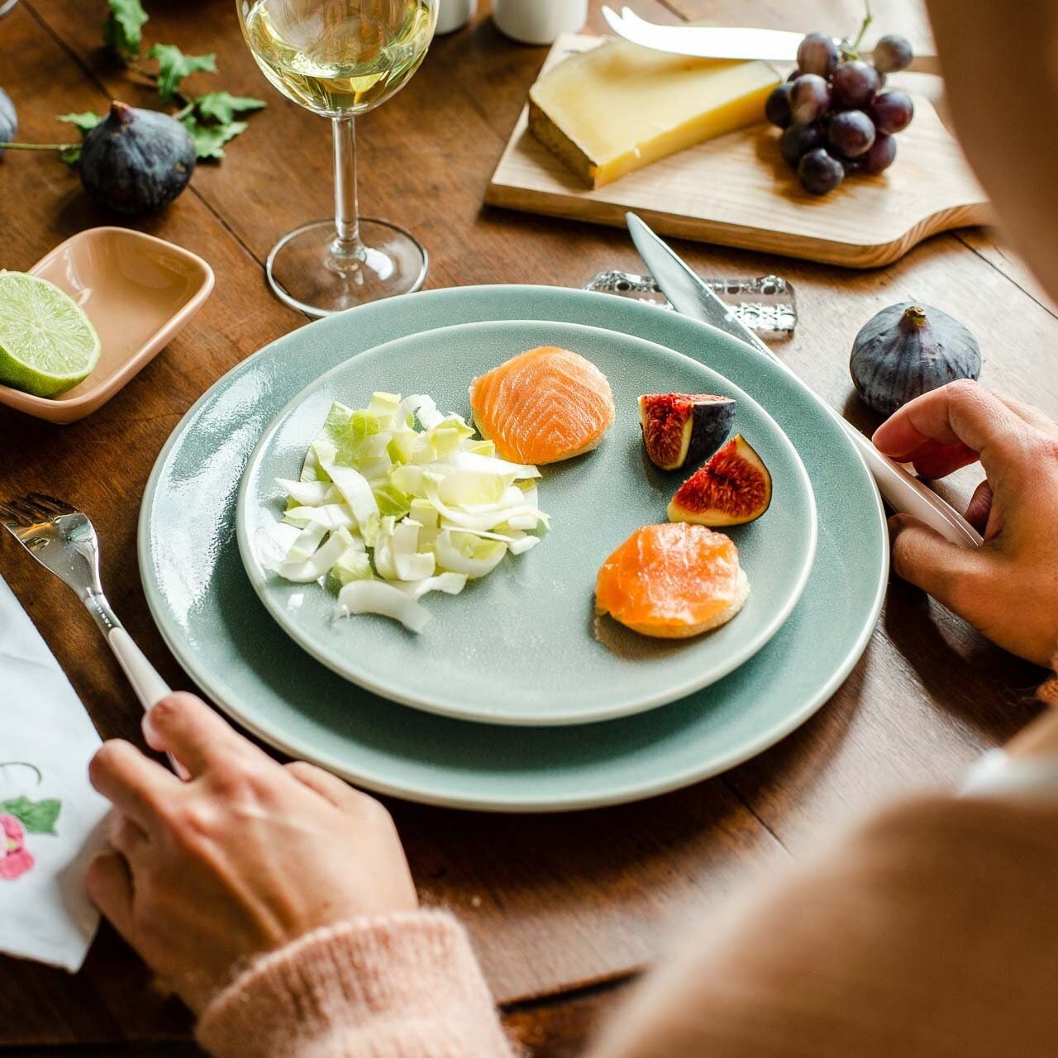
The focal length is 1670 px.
Which is largest, the stacked plate near [536, 609] or the smaller green plate near [554, 583]?
stacked plate
Which is largest, the green ceramic plate near [456, 746] or the wedge of cheese near [641, 106]?
green ceramic plate
How broad is the bunch of dark grapes? Answer in inches. Number only.
3
What is the true 3D distance from the smaller green plate near [554, 583] to the wedge of cheese near [641, 106]? Answer in inches. Number only.
13
Can you tell me which is farther away, the wedge of cheese near [641, 106] or the stacked plate near [536, 609]?
wedge of cheese
Farther one, the smaller green plate near [554, 583] or the bunch of dark grapes?
bunch of dark grapes
